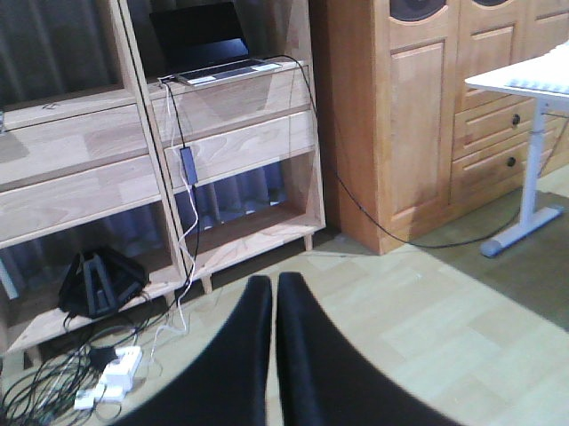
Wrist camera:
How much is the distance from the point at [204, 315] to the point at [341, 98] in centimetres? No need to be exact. ~94 cm
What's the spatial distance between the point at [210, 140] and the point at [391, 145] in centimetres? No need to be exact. That's roughly 66 cm.
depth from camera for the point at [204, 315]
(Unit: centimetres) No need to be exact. 158 cm from the camera.
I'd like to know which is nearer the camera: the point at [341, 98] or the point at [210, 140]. The point at [210, 140] is closer to the camera.
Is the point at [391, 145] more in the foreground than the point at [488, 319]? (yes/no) no
